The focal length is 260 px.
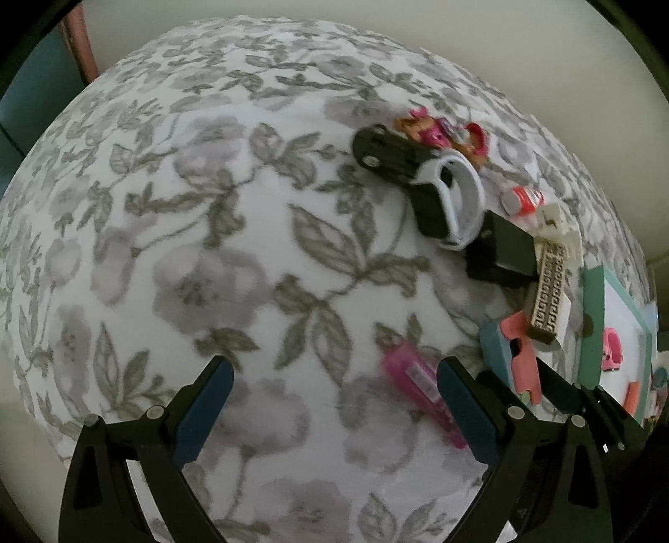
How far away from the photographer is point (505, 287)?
161 mm

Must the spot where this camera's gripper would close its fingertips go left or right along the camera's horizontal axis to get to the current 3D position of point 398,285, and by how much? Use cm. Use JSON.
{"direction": "right", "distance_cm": 3.9}

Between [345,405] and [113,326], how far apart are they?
15.5cm

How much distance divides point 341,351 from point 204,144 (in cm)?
18.4

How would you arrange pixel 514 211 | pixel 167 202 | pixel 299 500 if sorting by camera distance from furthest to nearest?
pixel 514 211, pixel 167 202, pixel 299 500

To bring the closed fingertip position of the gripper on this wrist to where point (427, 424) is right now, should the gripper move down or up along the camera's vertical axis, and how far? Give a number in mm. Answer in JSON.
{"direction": "down", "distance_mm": 47}

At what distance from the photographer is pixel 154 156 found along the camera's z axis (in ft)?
0.51

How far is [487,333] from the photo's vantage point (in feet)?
0.45

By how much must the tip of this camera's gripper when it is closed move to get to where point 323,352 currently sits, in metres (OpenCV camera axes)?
(-0.005, 0.000, 0.005)

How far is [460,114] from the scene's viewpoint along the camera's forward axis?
0.21 meters

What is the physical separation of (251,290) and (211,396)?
2.62 inches

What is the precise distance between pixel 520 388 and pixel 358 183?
0.17 m

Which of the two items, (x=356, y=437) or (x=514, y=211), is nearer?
(x=356, y=437)

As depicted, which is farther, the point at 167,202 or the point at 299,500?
the point at 167,202

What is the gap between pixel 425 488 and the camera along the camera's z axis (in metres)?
0.12

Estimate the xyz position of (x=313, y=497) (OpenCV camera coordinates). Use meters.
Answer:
(-0.011, 0.121, 0.111)

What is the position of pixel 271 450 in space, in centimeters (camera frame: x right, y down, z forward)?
(-3.4, 8.9, 11.7)

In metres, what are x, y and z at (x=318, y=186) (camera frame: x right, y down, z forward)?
(-0.010, -0.067, 0.162)

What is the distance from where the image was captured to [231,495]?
10.5cm

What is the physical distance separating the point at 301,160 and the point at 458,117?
0.19 meters

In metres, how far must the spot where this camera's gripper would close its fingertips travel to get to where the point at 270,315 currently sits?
0.04

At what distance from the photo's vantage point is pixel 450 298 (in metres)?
0.15

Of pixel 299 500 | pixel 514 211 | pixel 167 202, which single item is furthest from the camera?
pixel 514 211

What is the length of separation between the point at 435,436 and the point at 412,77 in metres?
0.36

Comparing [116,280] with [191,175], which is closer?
[116,280]

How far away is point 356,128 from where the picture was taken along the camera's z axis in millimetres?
183

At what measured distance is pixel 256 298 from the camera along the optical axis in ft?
0.45
